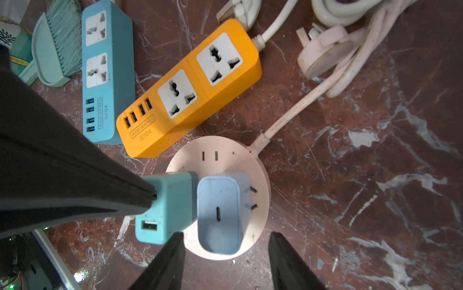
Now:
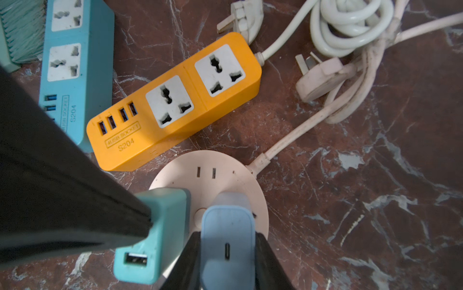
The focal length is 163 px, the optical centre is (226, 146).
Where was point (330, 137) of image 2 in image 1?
[338, 114]
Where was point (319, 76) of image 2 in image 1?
[317, 49]
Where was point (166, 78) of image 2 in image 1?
[173, 73]
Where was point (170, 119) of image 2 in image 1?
[178, 110]
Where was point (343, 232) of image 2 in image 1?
[352, 213]
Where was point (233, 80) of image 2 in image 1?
[231, 67]
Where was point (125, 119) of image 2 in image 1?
[143, 114]
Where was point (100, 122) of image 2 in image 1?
[126, 118]
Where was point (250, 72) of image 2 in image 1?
[247, 56]
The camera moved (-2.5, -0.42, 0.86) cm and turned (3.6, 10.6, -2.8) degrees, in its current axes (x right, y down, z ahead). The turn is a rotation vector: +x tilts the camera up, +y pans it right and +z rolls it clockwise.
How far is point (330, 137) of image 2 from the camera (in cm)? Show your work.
In image 1: (338, 114)
Lens distortion: small
Corrected for the turn = (338, 114) rotated by (-3.6, -10.6, 2.8) degrees = (298, 131)
Parallax in x = 298 - 330 = -32 px
Pixels from centre = 298 - 226 = 72 px
Depth = (focal length × move right - pixels from centre × move ahead) / parallax = (163 × (-2.5) - 72 × 0.86) / (-32) = (-407.5 - 61.92) / (-32) = -469.42 / (-32) = 14.7 cm
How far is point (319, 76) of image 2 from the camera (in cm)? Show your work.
In image 1: (317, 49)
Lens distortion: small, but non-square pixels can throw off triangulation
Estimated depth ≈ 12.6 cm
